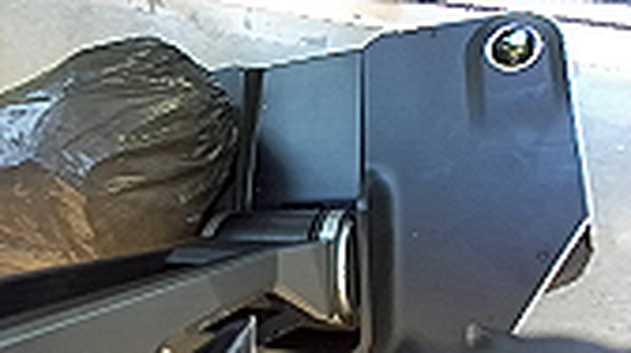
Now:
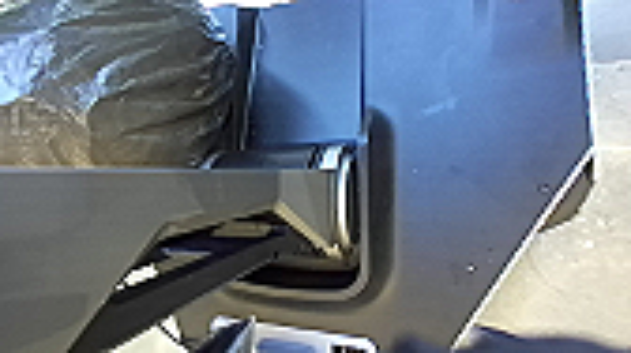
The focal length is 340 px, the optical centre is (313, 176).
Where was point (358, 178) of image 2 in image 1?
[358, 242]
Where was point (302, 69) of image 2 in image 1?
[304, 128]
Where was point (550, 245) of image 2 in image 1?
[556, 297]
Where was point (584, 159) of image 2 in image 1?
[580, 229]
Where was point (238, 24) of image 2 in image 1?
[245, 84]
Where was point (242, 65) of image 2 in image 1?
[246, 124]
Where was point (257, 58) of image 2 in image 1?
[261, 117]
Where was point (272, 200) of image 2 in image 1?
[271, 282]
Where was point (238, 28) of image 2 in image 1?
[245, 87]
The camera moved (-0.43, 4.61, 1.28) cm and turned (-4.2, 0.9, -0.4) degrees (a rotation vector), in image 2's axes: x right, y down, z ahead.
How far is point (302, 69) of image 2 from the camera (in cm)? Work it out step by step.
Match in image 1: (304, 128)
Lens distortion: small
Without the rotation = (304, 128) rotated by (4.2, -0.9, 0.4) degrees = (299, 102)
Shift in y = 102 - 69 = 33 px
Pixels from centre = 102 - 176 = -74 px
Depth = (focal length · move down - pixels from centre · move ahead) / shift = (340 · 4.61 - (-74) · 1.28) / 33 = (1567.4 - (-94.72)) / 33 = 1662.12 / 33 = 50.4 cm
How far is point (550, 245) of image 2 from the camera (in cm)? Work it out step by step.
Match in image 1: (556, 297)
Lens distortion: small
Without the rotation = (556, 297) rotated by (4.2, -0.9, 0.4) degrees = (542, 270)
Shift in y = 270 - 245 = 25 px
Pixels from centre = 270 - 176 = 94 px
Depth = (focal length · move down - pixels from centre · move ahead) / shift = (340 · 4.61 - 94 · 1.28) / 25 = (1567.4 - 120.32) / 25 = 1447.08 / 25 = 57.9 cm
